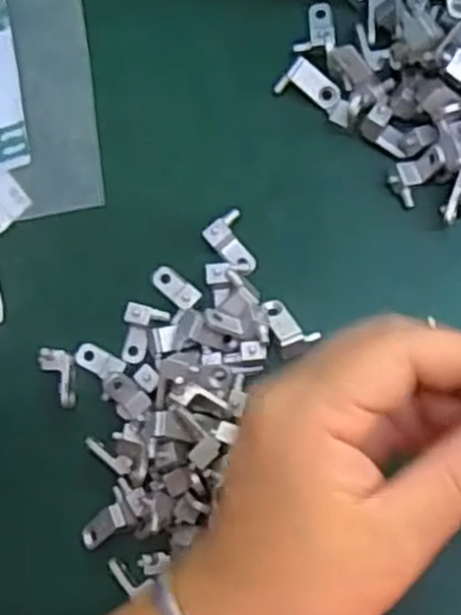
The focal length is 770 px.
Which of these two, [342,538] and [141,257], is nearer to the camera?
[342,538]

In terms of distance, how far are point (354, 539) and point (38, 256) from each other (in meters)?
0.192

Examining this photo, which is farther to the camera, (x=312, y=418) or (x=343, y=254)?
(x=343, y=254)

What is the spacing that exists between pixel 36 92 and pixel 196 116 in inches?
2.74

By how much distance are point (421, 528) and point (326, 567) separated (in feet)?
0.095

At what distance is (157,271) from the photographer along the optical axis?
12.67 inches

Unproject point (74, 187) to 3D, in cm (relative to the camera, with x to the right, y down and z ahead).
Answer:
(-6.5, -4.9, 33.0)

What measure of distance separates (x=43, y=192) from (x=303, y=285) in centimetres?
11.6

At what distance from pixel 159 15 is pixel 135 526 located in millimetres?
213

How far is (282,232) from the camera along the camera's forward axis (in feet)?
1.042

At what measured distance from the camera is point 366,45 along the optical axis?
0.318 metres

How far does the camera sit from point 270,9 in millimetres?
332

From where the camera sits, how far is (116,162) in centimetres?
33.1

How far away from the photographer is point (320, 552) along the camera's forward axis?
198mm

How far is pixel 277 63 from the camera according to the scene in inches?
12.86

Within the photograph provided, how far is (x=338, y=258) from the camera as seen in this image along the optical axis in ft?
1.025

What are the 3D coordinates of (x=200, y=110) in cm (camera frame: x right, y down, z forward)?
(-1.2, -8.1, 32.9)

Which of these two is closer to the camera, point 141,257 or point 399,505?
point 399,505

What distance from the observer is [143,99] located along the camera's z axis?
0.334 metres

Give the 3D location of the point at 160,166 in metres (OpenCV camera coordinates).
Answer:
(-0.029, -0.058, 0.328)
